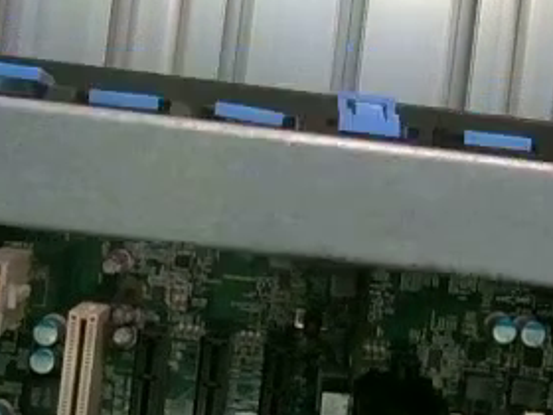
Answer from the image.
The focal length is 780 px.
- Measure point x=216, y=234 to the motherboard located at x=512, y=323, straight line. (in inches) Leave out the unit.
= 6.6
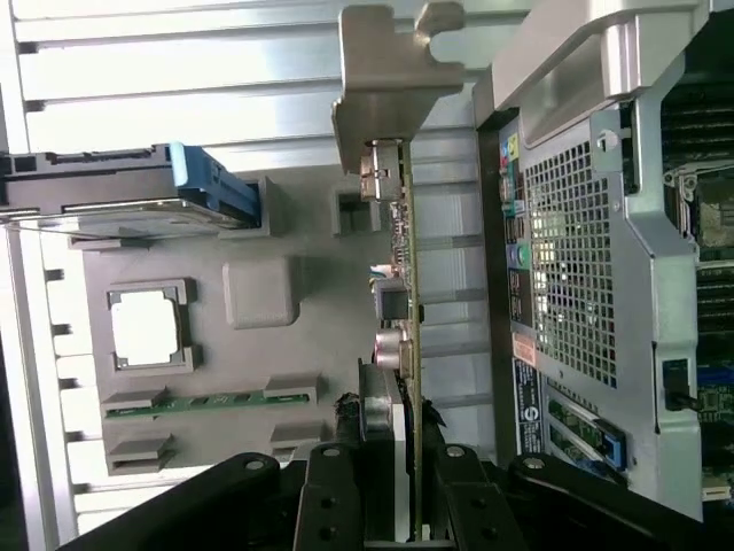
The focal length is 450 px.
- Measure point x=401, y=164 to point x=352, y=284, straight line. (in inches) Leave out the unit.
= 8.4
